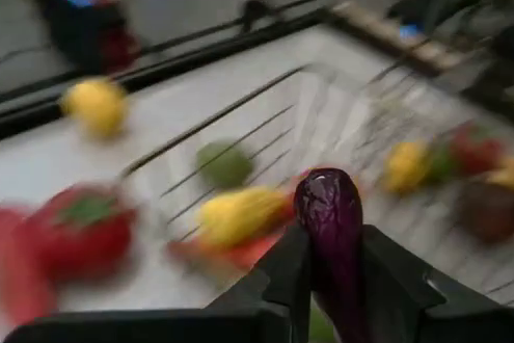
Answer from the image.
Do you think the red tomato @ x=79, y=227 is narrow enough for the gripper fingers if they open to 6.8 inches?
yes
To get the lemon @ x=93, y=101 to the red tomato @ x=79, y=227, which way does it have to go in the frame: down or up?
down
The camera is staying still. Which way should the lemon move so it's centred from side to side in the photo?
right
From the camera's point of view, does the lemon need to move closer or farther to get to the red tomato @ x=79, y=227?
closer
